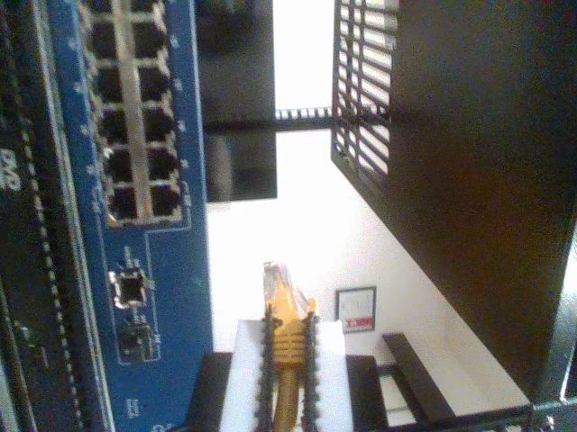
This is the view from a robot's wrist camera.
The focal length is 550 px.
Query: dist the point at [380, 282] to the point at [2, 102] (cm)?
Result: 421.5cm
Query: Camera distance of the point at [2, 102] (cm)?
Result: 16.5cm
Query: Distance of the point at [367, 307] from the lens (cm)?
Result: 442.7cm
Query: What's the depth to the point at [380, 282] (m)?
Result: 4.275m
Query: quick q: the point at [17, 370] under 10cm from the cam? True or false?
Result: false
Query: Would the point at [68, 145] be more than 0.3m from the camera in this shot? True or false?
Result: false
